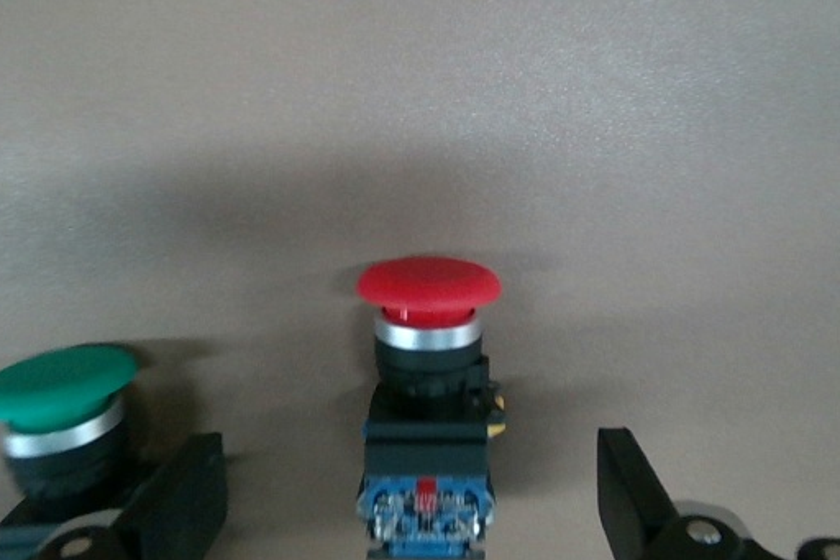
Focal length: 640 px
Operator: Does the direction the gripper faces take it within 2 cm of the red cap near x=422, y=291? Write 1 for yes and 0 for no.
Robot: 0
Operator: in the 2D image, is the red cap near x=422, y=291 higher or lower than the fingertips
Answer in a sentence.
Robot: In the 2D image, the red cap near x=422, y=291 appears higher than the fingertips.
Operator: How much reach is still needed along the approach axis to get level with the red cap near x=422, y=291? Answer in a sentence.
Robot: Depth-wise, along the approach, the red cap near x=422, y=291 lies in front of the fingers by 13 mm.
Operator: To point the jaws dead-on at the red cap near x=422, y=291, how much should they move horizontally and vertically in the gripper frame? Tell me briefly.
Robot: It's 3 mm right and 37 mm up.
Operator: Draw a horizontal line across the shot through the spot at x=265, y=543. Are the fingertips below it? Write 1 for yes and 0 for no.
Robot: 0.
